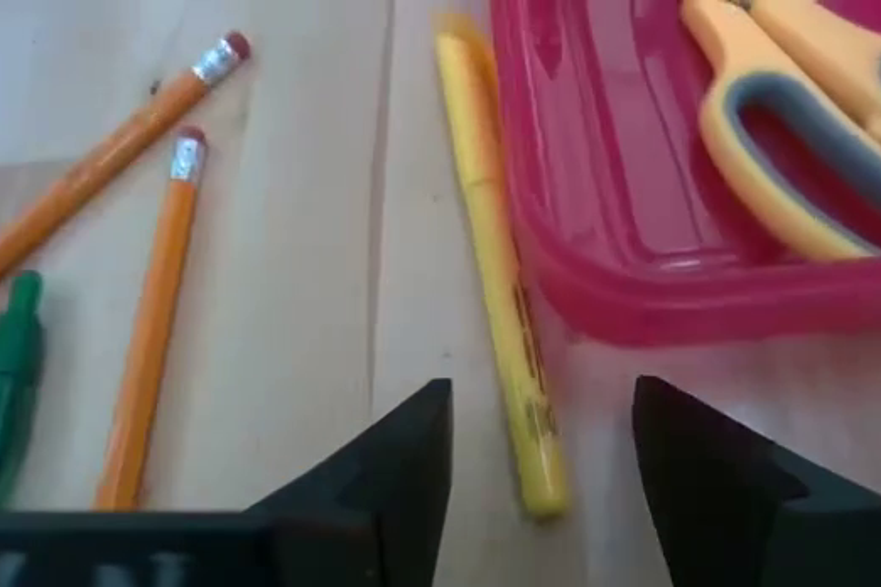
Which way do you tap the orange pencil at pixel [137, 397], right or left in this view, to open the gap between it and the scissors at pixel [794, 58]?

left

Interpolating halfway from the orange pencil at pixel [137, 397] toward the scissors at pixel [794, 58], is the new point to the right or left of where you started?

right

